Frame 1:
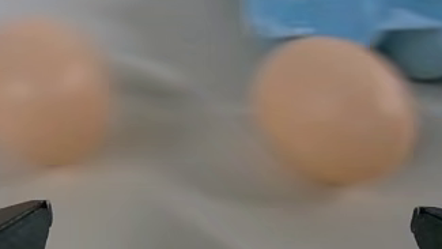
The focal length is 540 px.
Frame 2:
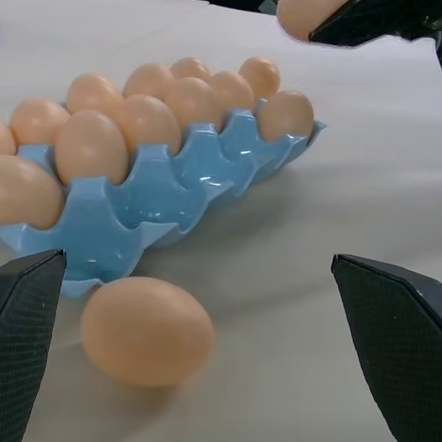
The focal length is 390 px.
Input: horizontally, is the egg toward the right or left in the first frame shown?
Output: Right.
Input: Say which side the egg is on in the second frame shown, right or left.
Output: Left.
